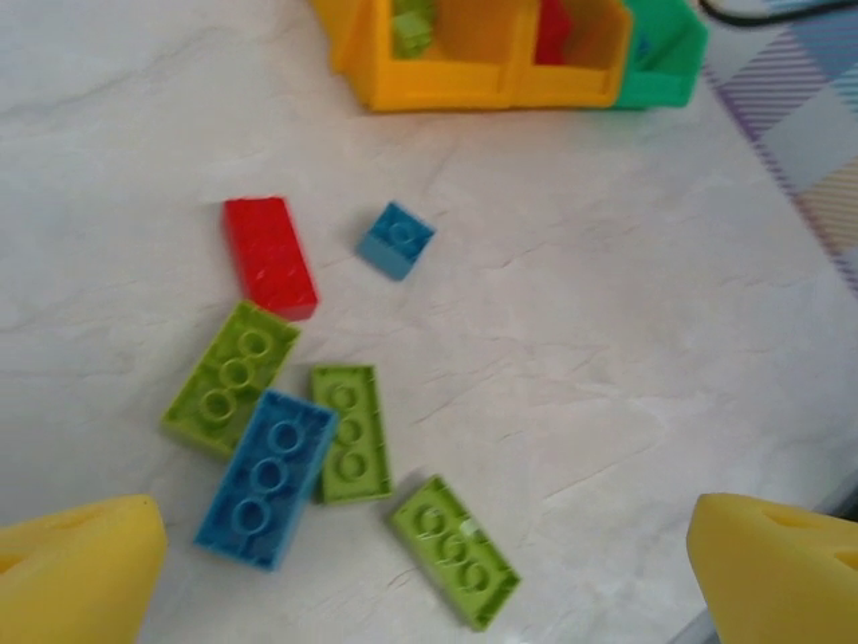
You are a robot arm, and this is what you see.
the blue brick at (248, 526) width estimate (inches): 1.3
longest extent of the blue brick at (248, 526) (inches): 2.5
front-most of the small green brick at (209, 412), the red studded lego at (263, 240): small green brick
